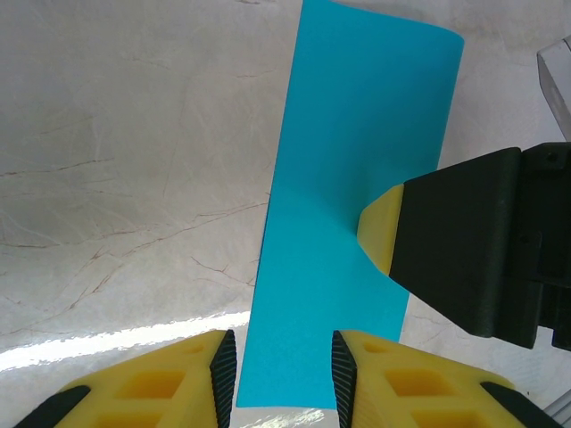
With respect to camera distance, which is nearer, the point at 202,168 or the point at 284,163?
the point at 202,168

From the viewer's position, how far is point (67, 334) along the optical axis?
121 mm

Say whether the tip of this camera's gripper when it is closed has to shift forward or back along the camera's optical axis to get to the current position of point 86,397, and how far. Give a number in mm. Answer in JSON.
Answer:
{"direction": "back", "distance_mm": 33}

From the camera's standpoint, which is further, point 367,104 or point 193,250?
point 367,104

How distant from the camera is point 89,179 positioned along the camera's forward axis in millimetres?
116

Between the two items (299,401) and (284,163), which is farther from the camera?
(299,401)

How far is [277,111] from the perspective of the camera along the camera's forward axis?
0.492 ft

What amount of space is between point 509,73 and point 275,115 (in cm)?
20.1

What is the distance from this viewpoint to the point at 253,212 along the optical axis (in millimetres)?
153

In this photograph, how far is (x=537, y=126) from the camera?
0.286m

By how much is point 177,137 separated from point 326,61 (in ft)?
0.254

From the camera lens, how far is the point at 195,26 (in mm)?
125

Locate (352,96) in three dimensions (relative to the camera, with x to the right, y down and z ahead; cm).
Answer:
(3.5, -5.8, 17.1)

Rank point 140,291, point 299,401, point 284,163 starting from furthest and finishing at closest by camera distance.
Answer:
point 299,401 → point 284,163 → point 140,291

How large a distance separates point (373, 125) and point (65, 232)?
0.145 meters

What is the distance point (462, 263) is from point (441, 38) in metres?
0.147

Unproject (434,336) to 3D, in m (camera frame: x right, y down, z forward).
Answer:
(0.113, 0.089, 0.256)

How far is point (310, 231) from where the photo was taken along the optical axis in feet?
0.563

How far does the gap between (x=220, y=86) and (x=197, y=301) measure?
3.42 inches

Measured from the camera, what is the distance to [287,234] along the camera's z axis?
16.5 centimetres

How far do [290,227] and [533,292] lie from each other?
0.313 feet

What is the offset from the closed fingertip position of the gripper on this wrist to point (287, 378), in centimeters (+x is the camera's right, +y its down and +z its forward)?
(0.3, 5.0, 8.9)

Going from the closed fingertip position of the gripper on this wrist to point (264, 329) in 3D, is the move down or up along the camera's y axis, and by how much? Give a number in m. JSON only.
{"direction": "down", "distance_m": 0.020}

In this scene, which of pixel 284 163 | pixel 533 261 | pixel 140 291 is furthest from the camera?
pixel 284 163

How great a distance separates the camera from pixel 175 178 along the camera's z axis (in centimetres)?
13.1

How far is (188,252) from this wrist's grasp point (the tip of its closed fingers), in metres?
0.063

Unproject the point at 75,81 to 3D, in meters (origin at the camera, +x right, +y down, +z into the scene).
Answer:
(-0.064, -0.042, 0.109)
